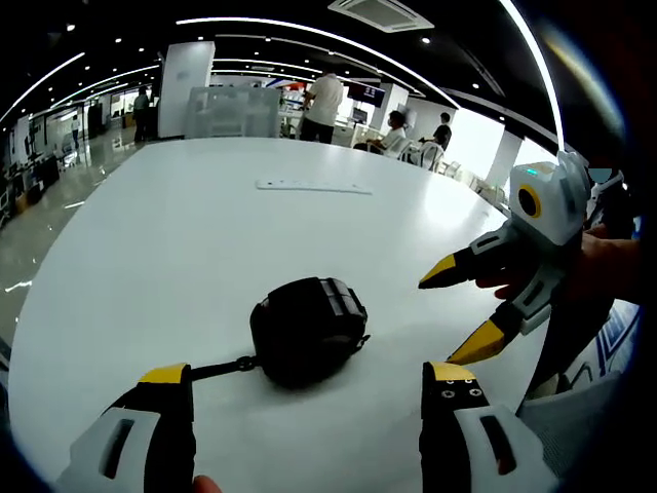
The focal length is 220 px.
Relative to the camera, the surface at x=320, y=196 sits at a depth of 0.45 meters.
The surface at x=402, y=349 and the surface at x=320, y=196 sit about 0.35 meters from each other.
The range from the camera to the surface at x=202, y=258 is 0.25 meters.
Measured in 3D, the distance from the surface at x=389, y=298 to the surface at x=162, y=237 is 0.32 meters.
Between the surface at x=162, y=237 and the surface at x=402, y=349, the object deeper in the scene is the surface at x=162, y=237.
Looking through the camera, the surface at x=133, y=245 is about 0.23 meters away.
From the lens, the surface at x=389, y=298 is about 0.27 meters away.
